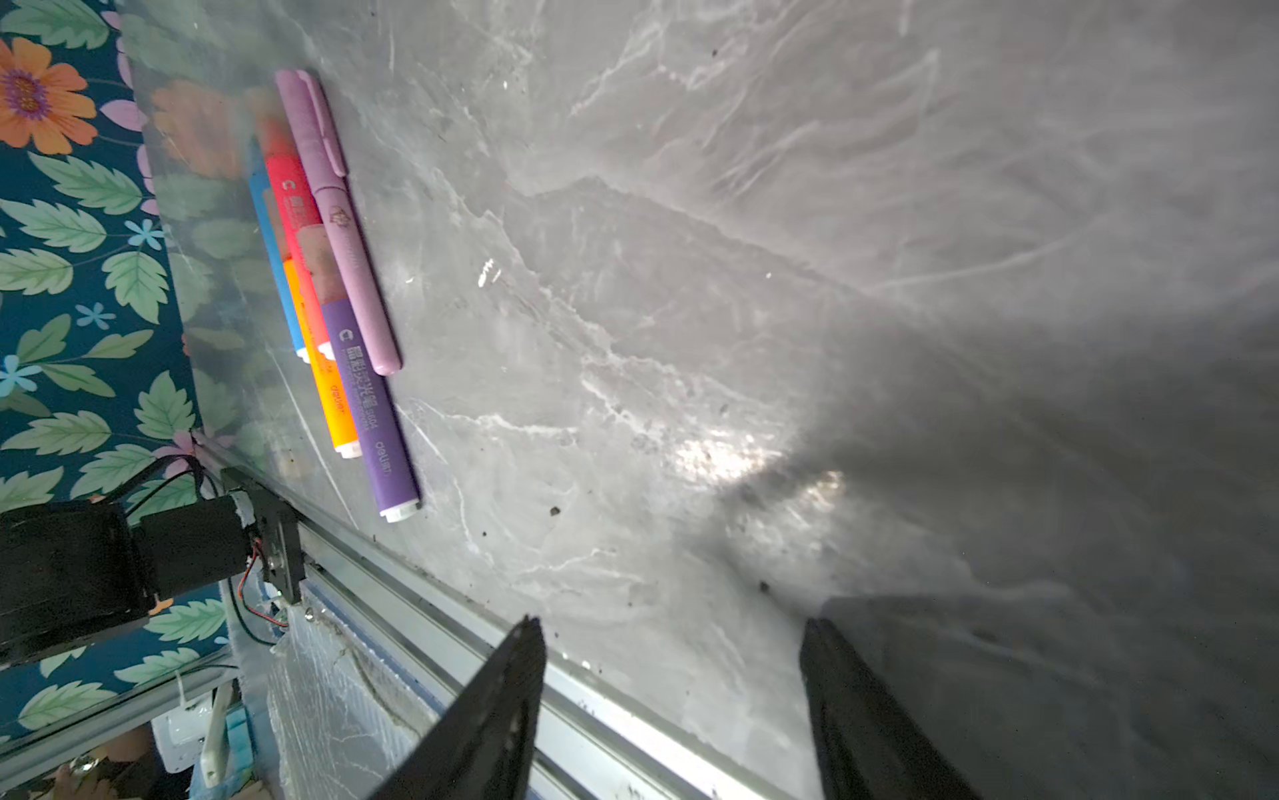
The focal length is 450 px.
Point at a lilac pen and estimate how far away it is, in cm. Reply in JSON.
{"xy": [300, 87], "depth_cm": 19.7}
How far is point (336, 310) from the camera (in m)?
0.203
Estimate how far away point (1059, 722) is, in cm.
7.4
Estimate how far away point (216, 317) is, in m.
0.405
